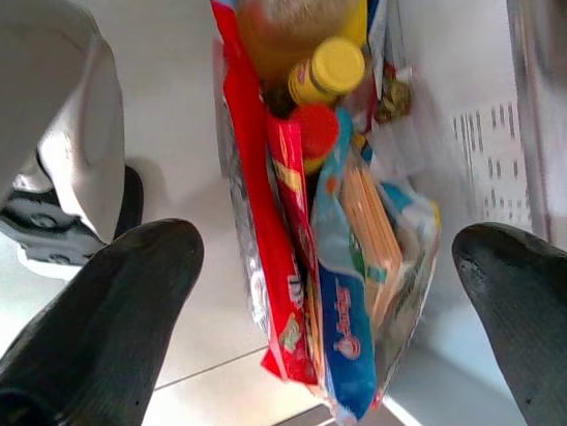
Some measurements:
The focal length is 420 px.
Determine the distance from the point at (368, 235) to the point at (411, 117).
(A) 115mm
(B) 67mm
(A) 115mm
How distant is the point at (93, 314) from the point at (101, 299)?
3mm
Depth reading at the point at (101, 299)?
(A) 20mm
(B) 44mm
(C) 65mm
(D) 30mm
(C) 65mm
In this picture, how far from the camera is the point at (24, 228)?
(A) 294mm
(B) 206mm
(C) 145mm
(A) 294mm
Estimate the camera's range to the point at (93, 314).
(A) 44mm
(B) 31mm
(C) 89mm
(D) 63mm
(D) 63mm
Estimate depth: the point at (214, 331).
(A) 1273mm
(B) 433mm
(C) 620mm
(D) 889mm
(C) 620mm
